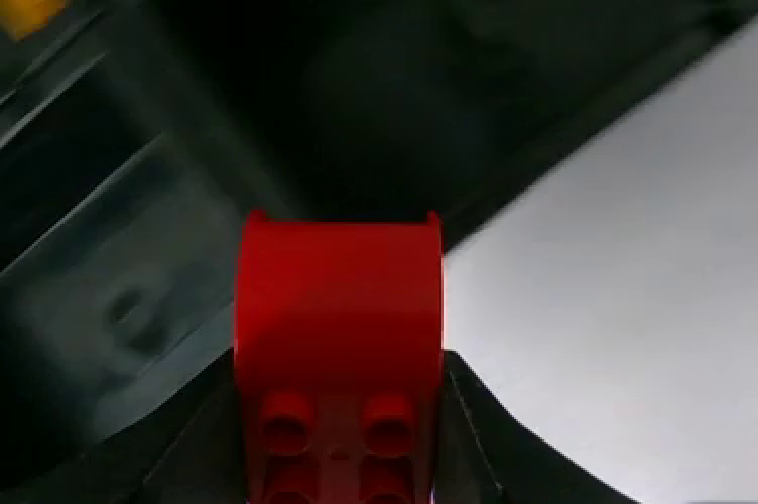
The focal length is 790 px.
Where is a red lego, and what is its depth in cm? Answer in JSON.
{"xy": [339, 315], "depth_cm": 12.2}
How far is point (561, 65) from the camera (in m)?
0.28
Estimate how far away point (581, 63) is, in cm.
27.4
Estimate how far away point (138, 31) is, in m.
0.23
